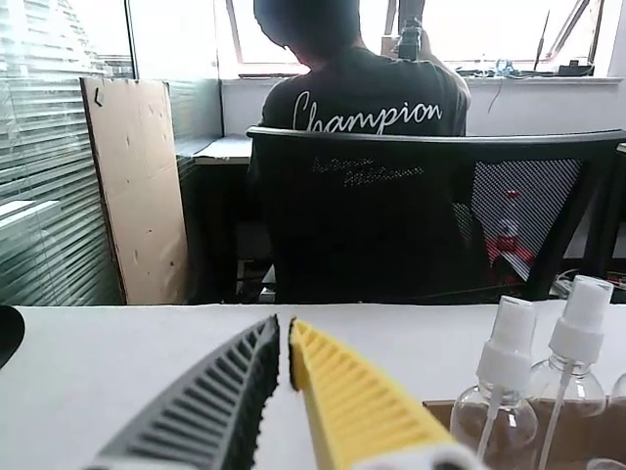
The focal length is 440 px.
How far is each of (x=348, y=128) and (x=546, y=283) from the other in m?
0.458

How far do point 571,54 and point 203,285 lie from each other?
6.939 ft

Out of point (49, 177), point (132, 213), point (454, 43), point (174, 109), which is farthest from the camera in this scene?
point (454, 43)

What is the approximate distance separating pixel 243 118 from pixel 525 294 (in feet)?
5.868

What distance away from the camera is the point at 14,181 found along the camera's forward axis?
2.476 ft

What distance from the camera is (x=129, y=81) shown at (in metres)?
1.094

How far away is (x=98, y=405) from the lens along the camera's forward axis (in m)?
0.351

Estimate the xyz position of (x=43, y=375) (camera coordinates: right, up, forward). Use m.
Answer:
(-0.237, -0.122, 0.386)

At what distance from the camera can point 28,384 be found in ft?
1.232

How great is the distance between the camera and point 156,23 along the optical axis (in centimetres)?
134.7

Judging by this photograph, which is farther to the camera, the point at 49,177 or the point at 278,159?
the point at 49,177

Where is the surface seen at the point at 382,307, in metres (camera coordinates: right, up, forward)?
(0.076, -0.079, 0.488)

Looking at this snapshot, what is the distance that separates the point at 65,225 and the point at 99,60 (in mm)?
397

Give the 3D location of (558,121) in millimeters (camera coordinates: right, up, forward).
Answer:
(1234, 576, 2234)

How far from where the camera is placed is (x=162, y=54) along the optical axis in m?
1.398

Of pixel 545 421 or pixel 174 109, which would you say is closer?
pixel 545 421

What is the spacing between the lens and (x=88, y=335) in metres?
0.444

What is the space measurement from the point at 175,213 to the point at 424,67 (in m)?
0.897

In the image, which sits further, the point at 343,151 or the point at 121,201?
the point at 121,201

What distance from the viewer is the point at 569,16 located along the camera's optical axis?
2171 millimetres

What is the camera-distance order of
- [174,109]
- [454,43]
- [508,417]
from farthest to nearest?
[454,43] → [174,109] → [508,417]

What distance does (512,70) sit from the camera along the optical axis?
2250 millimetres

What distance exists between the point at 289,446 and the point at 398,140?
0.368 m
